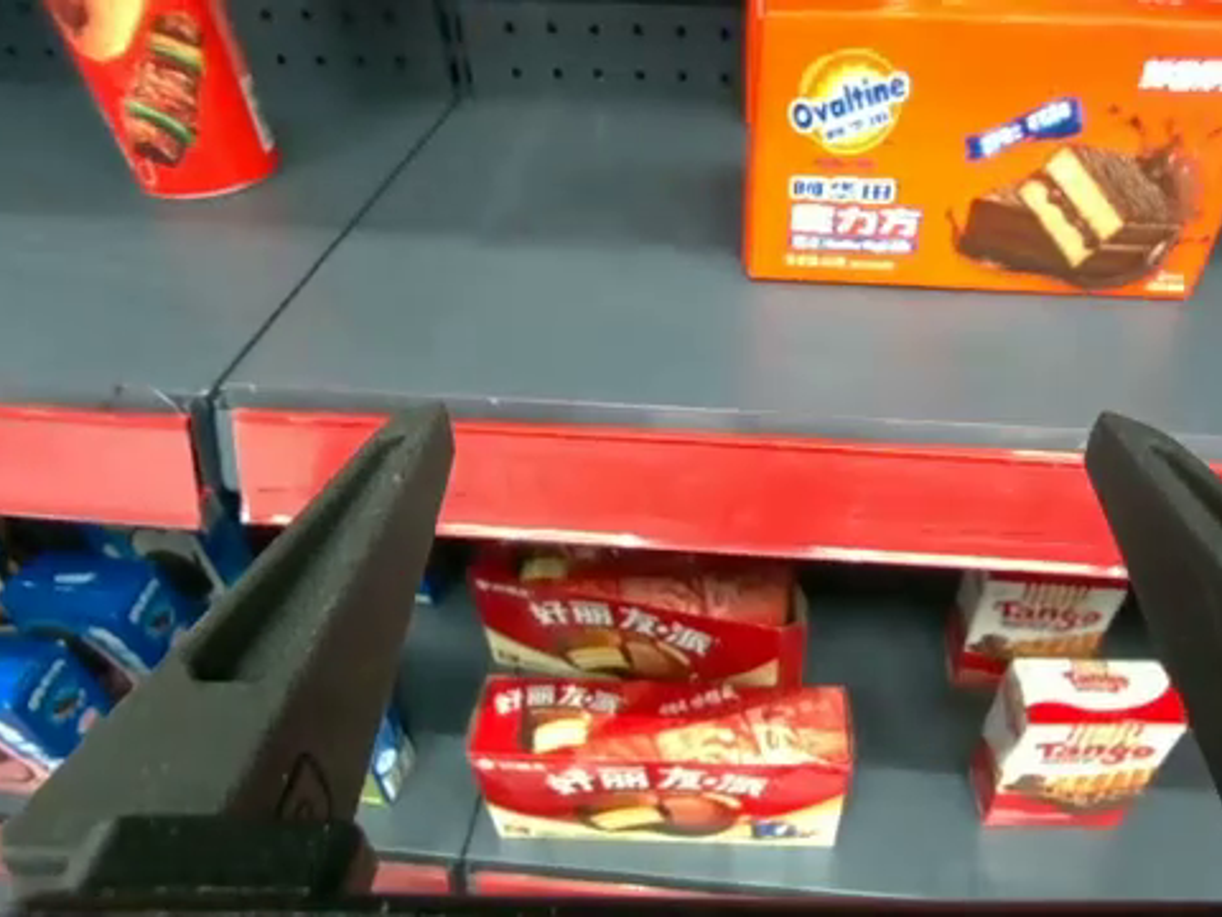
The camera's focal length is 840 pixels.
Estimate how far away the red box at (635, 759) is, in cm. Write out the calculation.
Physical size ≈ 23.3 cm
Edges: (468, 755), (850, 766)
Size in the image = √((850 − 468)² + (766 − 755)²) = 382 px
Depth = focal length × physical size / size in the image = 840 × 23.3 / 382 = 51.2 cm
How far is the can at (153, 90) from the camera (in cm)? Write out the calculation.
Physical size ≈ 6.1 cm
Edges: (102, 111), (239, 56)
Size in the image = √((239 − 102)² + (111 − 56)²) = 148 px
Depth = focal length × physical size / size in the image = 840 × 6.1 / 148 = 34.6 cm
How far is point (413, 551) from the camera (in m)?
0.106
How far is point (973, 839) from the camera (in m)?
0.579
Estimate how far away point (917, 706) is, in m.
0.643
